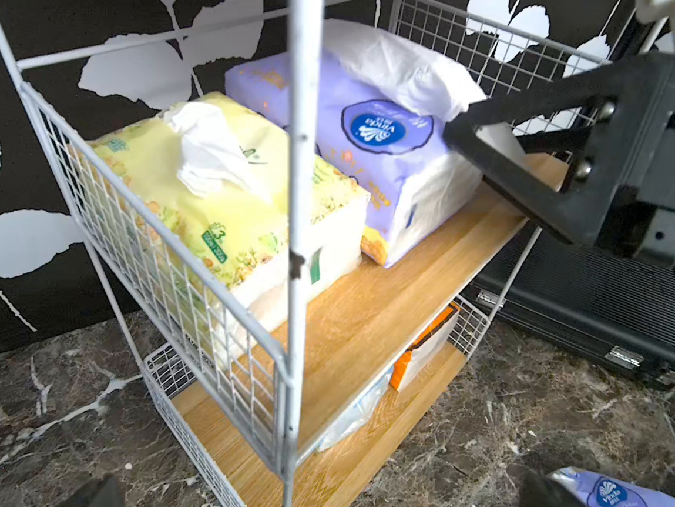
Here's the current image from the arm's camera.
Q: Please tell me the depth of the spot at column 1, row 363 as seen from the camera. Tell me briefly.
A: I'd say 16.2 inches.
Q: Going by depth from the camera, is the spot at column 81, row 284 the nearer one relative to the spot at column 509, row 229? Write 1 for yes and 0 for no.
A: 0
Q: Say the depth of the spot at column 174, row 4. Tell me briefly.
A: The spot at column 174, row 4 sits about 13.0 inches away.
